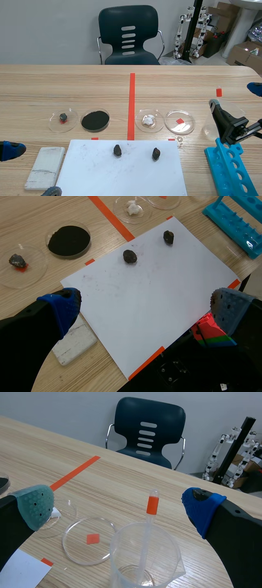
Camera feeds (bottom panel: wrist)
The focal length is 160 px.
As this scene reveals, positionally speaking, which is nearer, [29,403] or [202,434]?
[29,403]

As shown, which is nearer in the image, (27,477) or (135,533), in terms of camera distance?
(135,533)

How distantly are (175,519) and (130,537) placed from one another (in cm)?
16.9

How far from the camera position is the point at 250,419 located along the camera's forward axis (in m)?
1.32

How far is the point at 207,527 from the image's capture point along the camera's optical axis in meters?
0.09

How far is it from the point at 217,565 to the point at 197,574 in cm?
4.5

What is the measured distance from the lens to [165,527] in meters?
0.32

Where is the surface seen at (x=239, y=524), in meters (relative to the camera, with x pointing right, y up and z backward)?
(0.046, -0.016, -0.069)

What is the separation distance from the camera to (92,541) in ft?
0.88

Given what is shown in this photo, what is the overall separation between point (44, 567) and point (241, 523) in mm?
256

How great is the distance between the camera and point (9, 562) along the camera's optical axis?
8.89 inches

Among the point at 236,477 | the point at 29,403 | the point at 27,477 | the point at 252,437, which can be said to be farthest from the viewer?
the point at 236,477

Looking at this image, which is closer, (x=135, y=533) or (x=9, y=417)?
(x=135, y=533)

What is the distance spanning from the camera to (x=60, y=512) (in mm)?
306

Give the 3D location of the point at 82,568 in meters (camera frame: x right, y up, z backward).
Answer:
(-0.075, -0.118, -0.234)

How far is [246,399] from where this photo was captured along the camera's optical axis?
1.32 m

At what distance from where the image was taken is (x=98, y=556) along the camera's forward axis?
0.25m

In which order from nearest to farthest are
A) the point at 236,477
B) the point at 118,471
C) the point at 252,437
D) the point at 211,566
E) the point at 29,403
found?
the point at 211,566 → the point at 118,471 → the point at 29,403 → the point at 252,437 → the point at 236,477

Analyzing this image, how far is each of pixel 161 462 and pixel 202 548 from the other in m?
0.94

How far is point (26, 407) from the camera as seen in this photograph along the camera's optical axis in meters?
1.03

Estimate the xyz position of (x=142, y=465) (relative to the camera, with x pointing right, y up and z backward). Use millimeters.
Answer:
(29, 74, -501)

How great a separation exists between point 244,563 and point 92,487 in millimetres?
348

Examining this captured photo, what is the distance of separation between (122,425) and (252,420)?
43.80 inches
